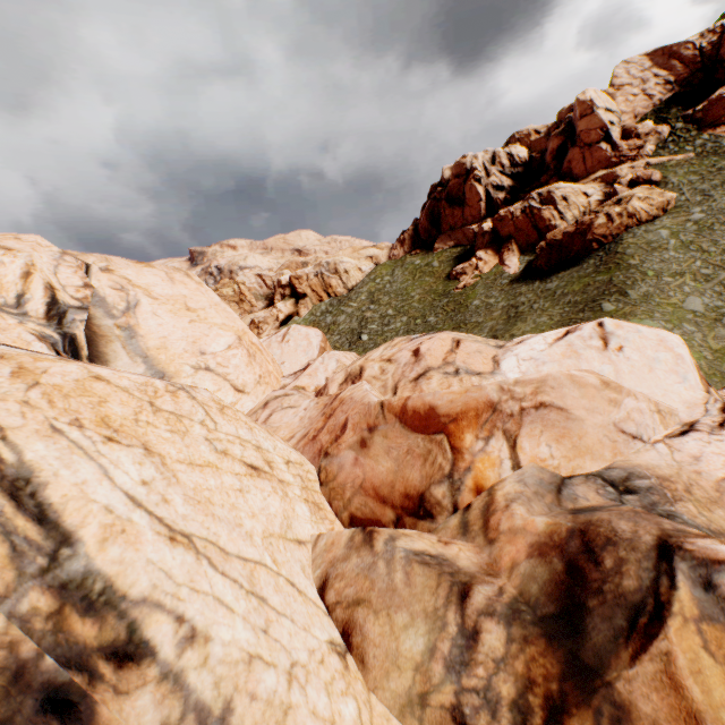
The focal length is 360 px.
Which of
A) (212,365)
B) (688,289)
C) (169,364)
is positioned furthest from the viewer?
(688,289)

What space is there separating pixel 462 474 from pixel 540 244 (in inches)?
1562

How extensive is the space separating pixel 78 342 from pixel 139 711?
970 centimetres

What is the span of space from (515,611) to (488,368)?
7785mm

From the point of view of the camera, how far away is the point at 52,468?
426cm

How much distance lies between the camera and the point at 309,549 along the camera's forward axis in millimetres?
6953

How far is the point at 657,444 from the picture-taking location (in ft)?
26.8

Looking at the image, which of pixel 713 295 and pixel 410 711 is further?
pixel 713 295

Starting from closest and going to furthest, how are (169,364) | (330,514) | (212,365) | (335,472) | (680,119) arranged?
(330,514)
(335,472)
(169,364)
(212,365)
(680,119)

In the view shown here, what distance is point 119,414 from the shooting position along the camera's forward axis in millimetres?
6172

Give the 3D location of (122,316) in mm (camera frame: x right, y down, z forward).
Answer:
(-8763, -1678, 13258)

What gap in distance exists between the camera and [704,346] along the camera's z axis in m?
21.1

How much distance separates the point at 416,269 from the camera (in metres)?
52.0

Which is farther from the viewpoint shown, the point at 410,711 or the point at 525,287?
the point at 525,287

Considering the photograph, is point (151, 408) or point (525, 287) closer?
point (151, 408)

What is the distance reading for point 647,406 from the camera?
8664 mm

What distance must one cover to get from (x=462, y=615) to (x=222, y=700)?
317 centimetres

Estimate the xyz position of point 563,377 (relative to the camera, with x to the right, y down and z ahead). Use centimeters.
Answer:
(432, 33, 780)

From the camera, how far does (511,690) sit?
4.50m

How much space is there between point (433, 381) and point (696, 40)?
2314 inches

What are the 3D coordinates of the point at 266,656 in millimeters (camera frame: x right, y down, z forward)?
(-1112, 3415, 4211)

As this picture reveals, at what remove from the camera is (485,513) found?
6.68m

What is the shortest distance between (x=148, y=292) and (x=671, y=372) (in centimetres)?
1836
